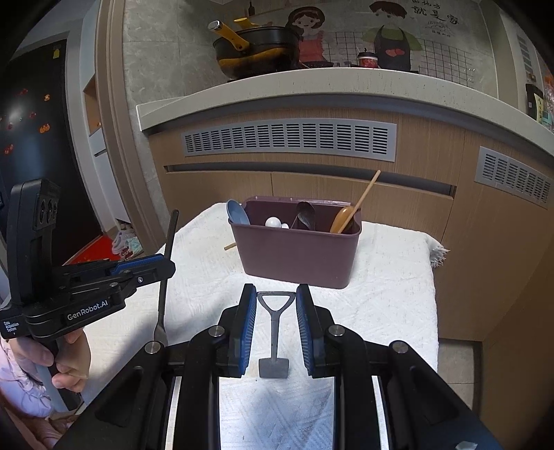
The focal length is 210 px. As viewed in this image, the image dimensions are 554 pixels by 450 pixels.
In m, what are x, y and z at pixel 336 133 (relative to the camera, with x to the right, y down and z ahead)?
(0.123, -0.209, 0.391)

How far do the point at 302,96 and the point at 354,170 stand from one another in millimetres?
194

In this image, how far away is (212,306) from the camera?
0.31 m

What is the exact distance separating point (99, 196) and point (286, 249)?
2054mm

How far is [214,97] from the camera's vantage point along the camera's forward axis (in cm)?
42.7

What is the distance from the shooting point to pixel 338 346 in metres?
0.07

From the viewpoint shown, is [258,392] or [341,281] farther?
[341,281]

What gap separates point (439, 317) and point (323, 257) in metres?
0.56

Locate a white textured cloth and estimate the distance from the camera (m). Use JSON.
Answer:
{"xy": [388, 277], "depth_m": 0.315}

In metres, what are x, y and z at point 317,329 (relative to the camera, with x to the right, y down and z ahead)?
(0.017, 0.038, 0.080)

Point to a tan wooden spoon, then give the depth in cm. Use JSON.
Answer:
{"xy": [341, 215], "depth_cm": 30.5}

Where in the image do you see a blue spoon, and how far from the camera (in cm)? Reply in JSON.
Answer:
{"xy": [237, 211], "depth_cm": 31.6}

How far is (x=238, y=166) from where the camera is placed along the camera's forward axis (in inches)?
21.85

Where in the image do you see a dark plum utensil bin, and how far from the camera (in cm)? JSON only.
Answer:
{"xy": [298, 256], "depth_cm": 29.9}

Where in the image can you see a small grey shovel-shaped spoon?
[274, 332]

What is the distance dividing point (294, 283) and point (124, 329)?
0.30m

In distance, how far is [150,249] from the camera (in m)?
0.81

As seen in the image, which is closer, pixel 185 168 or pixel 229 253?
pixel 229 253

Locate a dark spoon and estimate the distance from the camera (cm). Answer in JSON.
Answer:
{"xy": [305, 215], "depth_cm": 33.3}

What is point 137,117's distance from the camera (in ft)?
1.84

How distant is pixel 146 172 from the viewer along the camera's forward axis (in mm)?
671

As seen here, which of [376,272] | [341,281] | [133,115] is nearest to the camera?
[341,281]

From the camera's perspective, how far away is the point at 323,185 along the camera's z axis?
47.2 cm
